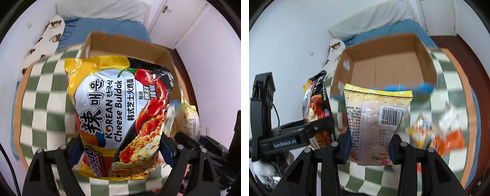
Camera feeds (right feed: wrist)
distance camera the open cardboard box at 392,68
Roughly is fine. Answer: about 15 inches
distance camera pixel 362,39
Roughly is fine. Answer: about 52 inches
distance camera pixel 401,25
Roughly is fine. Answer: about 43 inches
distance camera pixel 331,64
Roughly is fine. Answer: about 50 inches
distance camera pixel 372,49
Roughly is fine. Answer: about 16 inches
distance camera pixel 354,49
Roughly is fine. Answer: about 17 inches
